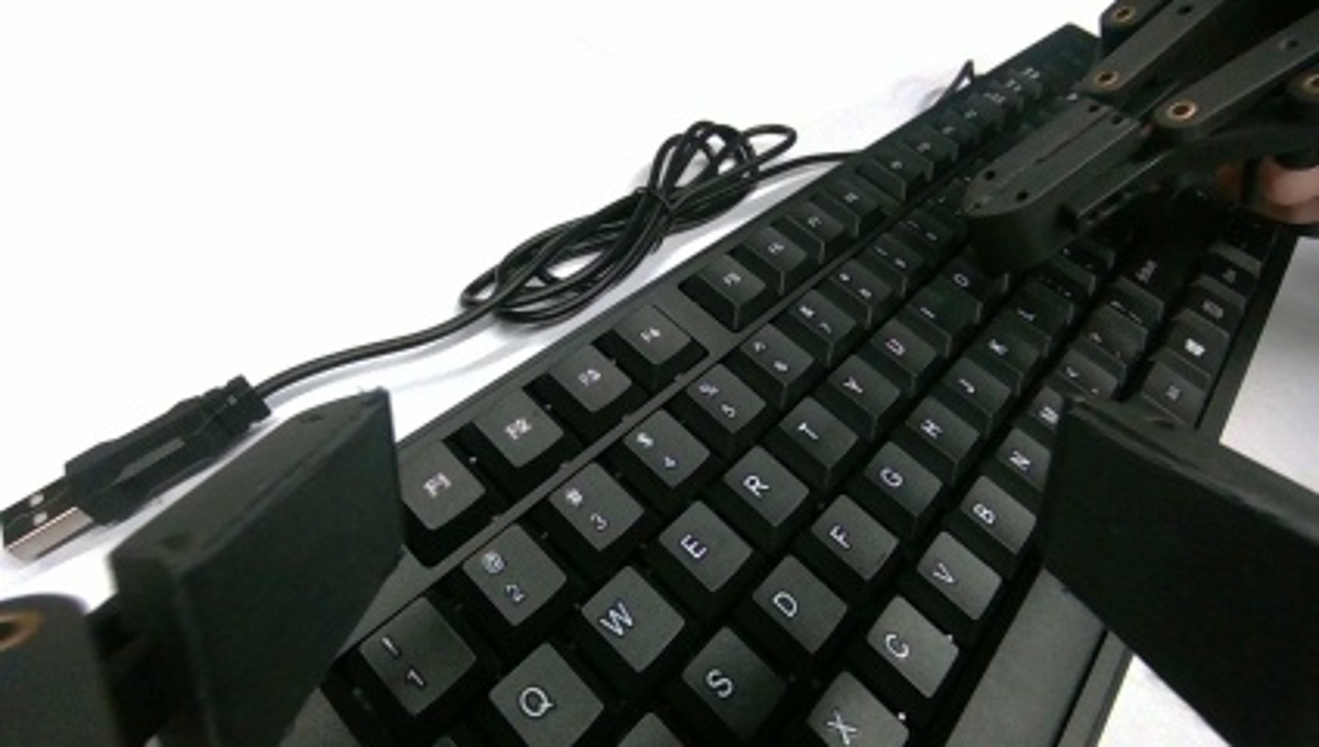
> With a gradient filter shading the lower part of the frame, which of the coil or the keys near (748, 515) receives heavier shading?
the keys
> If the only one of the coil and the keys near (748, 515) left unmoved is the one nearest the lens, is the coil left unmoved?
no
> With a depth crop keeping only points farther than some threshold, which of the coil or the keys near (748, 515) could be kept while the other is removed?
the coil
